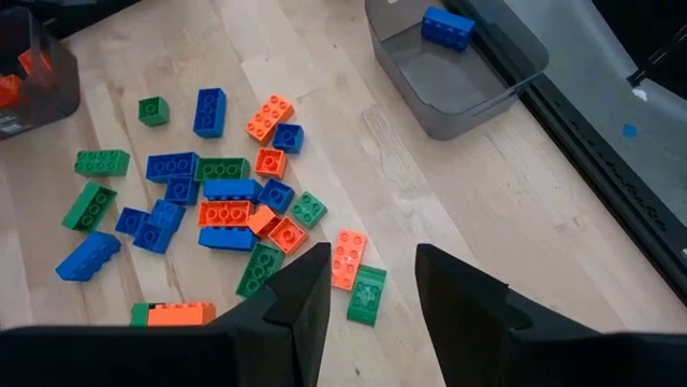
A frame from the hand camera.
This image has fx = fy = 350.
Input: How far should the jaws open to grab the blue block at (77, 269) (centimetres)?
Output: Around 3.7 cm
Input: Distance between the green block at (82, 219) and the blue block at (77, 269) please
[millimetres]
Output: Around 64 mm
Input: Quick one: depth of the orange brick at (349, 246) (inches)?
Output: Around 15.6 in
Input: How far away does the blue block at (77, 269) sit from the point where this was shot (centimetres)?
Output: Around 41.4 cm
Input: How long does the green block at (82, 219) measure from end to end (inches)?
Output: Around 2.4 in
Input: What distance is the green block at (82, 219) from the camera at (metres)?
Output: Around 0.437 m
